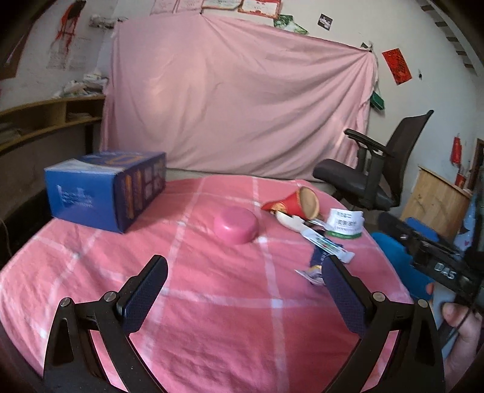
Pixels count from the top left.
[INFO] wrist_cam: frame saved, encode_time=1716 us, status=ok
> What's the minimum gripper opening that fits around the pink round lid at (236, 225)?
Close to 58 millimetres.
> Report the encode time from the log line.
1716 us
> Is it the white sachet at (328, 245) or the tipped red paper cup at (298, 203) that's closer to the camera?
Looks like the white sachet.
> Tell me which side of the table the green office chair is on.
The office chair is black, not green, and it's behind the table on the right.
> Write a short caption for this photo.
Gripper approaching assorted items on a pink cloth
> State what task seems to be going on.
Picking up or sorting tabletop items
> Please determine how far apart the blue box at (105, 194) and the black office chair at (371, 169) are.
Around 776 millimetres.
